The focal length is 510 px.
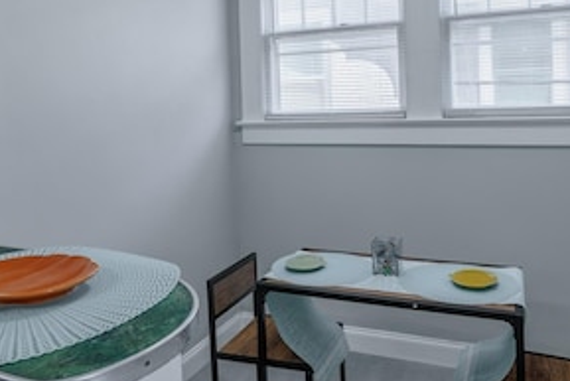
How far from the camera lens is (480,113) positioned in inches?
106

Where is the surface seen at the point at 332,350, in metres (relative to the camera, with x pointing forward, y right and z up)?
(2.20, 0.19, -0.62)

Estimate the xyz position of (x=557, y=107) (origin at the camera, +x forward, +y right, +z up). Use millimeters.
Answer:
(2534, 1376, 430)

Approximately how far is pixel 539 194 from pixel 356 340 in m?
1.30

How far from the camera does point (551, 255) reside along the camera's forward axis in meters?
2.63

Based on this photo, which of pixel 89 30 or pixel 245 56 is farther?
pixel 245 56

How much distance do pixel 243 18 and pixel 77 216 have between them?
62.8 inches

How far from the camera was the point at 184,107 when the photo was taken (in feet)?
9.18

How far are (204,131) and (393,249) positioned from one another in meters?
1.41

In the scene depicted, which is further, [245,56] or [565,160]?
[245,56]

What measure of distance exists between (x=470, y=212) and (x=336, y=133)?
0.84 meters

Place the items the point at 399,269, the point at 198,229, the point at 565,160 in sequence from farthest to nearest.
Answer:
the point at 198,229, the point at 565,160, the point at 399,269

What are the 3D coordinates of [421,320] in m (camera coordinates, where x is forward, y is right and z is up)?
(2.93, 0.75, -0.68)

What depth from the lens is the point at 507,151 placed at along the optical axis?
8.62 ft

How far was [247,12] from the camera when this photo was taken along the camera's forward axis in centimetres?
309

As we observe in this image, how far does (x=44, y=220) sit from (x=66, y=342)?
1.64m

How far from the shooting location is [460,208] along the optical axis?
9.08ft

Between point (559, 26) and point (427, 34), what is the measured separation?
0.65m

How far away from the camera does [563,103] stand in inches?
99.3

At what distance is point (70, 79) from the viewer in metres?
2.11

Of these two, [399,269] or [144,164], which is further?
[144,164]

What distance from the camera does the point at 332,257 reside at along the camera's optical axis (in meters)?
2.27

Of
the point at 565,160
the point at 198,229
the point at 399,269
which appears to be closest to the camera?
the point at 399,269
